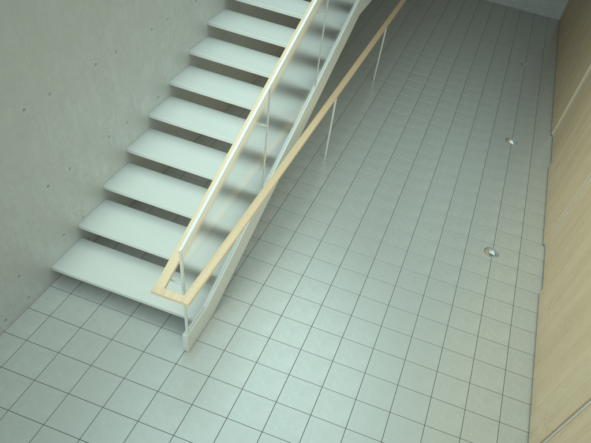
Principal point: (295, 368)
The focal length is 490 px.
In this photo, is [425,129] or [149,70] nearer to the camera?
[149,70]

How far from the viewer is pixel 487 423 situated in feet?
14.6

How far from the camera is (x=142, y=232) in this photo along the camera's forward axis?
192 inches

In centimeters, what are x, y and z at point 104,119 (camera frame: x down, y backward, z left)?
(-237, -466, 181)

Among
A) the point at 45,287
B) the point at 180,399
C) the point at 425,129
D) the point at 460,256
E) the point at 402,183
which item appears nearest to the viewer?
the point at 180,399

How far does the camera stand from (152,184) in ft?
16.7

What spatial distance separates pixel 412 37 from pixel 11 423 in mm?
10131

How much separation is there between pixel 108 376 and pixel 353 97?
20.5 ft

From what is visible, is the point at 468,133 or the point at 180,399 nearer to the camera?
the point at 180,399

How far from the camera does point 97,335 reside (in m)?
4.48

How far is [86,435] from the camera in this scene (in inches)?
153

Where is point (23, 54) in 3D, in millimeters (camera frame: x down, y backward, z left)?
(-2281, -3563, 1973)

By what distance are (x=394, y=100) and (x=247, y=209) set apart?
5.01m

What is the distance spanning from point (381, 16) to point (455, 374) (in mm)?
9095

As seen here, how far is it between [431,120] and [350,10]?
2521 mm

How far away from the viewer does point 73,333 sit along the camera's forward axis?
4460 mm

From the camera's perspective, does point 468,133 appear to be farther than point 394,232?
Yes

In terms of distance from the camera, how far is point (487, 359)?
193 inches

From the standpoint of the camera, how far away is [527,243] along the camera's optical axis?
6126 mm

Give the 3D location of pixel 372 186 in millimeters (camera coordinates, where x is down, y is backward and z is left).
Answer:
(-2385, -6436, -1011)

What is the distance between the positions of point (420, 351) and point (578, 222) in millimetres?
2297

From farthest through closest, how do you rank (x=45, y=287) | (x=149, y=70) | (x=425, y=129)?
1. (x=425, y=129)
2. (x=149, y=70)
3. (x=45, y=287)

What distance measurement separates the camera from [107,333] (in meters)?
4.50
